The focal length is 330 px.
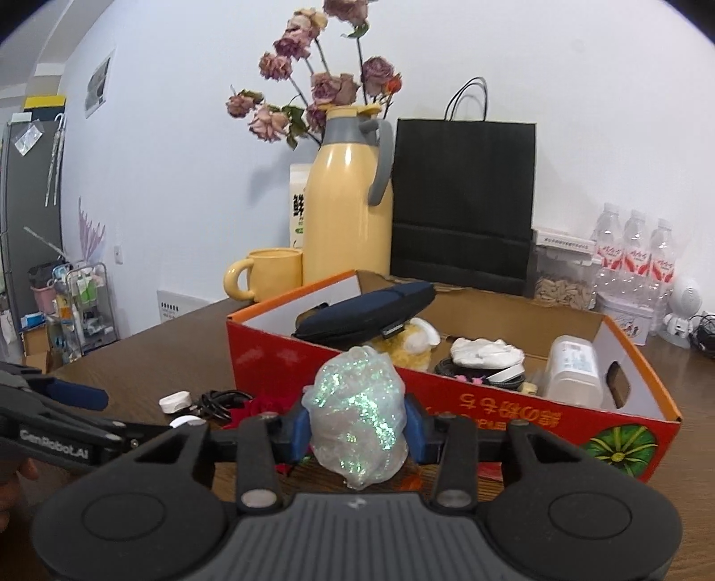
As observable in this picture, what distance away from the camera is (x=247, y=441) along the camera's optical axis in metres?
0.078

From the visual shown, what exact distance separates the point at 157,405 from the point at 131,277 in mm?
1348

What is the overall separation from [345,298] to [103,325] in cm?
170.2

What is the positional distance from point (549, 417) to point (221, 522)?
0.554ft

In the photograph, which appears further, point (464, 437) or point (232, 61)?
point (232, 61)

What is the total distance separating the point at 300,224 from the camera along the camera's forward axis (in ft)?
1.898

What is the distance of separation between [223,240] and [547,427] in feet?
3.175

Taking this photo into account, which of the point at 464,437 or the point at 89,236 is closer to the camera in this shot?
the point at 464,437

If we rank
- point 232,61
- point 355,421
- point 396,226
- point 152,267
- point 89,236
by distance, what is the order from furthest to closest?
point 89,236
point 152,267
point 232,61
point 396,226
point 355,421

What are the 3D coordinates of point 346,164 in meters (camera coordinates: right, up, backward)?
(-0.017, 0.226, -0.438)

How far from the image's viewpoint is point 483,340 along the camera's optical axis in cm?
36.8

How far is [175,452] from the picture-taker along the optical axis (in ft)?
0.246

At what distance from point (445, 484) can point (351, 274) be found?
37.4 centimetres

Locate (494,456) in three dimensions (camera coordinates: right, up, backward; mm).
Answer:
(41, -40, -88)

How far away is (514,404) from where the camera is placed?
0.163 metres

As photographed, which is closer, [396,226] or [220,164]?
[396,226]

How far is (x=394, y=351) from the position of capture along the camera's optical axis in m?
0.265

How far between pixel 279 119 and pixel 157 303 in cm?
101.7

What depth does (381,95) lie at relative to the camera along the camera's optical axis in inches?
16.48

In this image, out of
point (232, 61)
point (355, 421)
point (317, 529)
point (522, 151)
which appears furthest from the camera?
point (232, 61)

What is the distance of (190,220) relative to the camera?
0.964m

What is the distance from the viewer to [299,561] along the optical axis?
0.040 meters

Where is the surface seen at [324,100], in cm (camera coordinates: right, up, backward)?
(-5.6, 36.4, -45.7)
